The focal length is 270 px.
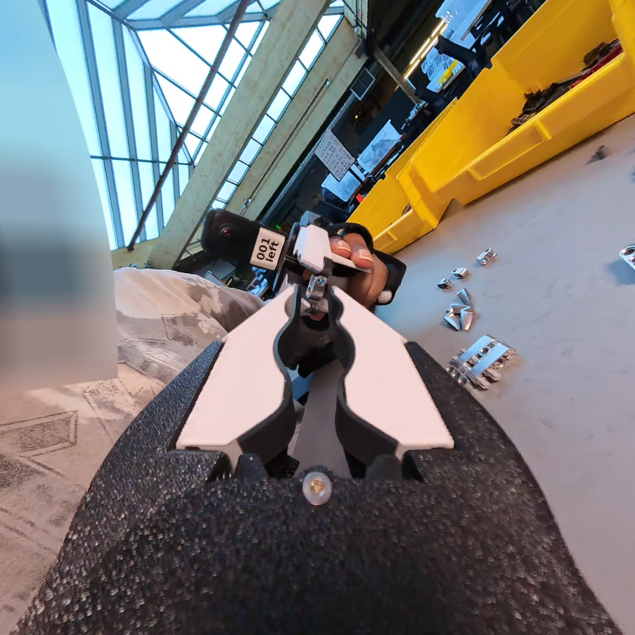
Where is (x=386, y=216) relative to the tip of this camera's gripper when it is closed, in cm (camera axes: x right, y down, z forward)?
(16.8, -23.1, 49.4)

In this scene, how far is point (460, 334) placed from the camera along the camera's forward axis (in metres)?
0.215

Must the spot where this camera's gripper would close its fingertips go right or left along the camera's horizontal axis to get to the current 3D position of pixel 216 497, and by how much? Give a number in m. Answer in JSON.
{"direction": "left", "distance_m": 0.019}

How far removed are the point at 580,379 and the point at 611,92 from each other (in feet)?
0.836

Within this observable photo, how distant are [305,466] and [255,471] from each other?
0.237 meters

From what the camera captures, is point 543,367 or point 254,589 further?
point 543,367

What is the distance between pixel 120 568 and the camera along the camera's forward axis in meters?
0.042

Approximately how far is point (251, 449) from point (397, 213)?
69.8 cm

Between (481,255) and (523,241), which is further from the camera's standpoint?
(481,255)

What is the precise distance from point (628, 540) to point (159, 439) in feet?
0.484

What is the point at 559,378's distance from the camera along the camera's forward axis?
0.135 m

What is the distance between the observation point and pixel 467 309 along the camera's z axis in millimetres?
220

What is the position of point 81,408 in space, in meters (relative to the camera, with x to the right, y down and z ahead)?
(-0.187, 0.072, 0.211)

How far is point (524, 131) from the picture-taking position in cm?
26.6

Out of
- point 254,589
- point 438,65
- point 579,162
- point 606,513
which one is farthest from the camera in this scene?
point 438,65

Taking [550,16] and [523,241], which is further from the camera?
[550,16]

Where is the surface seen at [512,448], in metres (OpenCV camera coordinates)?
(0.046, 0.031, 0.063)

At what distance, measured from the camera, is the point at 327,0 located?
12.892ft

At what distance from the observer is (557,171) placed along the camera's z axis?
0.262 meters

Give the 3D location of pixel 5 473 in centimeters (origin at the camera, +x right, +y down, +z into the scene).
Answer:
(-19.6, 9.8, 16.8)

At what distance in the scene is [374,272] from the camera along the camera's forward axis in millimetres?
252

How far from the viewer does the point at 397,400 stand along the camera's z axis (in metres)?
0.074

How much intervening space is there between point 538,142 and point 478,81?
0.877 ft

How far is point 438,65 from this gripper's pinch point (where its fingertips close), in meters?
6.049

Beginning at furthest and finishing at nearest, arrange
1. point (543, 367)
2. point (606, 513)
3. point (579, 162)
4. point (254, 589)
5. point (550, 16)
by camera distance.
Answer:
point (550, 16), point (579, 162), point (543, 367), point (606, 513), point (254, 589)

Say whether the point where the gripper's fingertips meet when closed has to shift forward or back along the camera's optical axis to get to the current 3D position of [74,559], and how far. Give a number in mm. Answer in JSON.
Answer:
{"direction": "back", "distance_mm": 107}

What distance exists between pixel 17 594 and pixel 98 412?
0.103 metres
